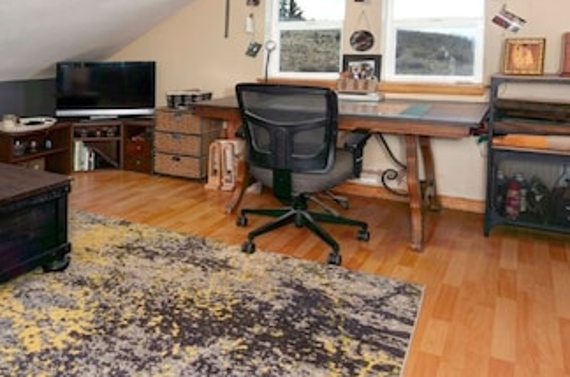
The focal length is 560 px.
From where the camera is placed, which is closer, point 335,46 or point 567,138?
point 567,138

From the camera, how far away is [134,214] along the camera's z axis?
144 inches

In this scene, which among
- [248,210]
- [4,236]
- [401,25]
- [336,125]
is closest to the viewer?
[4,236]

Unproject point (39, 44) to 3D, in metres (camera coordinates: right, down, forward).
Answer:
(-1.86, -1.09, 3.99)

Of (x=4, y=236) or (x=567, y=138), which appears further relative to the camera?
(x=567, y=138)

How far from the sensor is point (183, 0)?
4601mm

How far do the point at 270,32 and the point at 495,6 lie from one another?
5.35 ft

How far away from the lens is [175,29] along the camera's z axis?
4839mm

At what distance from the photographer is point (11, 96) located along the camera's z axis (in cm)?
450

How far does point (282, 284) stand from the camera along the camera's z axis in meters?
2.69

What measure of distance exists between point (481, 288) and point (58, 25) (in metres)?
3.14

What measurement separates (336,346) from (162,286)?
850 millimetres

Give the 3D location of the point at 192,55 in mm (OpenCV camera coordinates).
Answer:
(-816, -1164, 4821)

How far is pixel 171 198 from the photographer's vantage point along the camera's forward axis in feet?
13.5

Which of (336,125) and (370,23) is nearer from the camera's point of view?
(336,125)

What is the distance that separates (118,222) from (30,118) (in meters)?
1.61

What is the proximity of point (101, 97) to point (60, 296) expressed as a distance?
2.77 meters

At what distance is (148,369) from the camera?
6.27ft

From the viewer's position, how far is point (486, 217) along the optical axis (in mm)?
3594

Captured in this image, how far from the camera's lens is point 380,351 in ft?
7.13

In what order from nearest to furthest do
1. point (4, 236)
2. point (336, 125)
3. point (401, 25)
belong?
point (4, 236)
point (336, 125)
point (401, 25)

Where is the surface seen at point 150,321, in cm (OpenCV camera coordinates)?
(-55, 53, 223)

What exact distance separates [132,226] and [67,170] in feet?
5.34
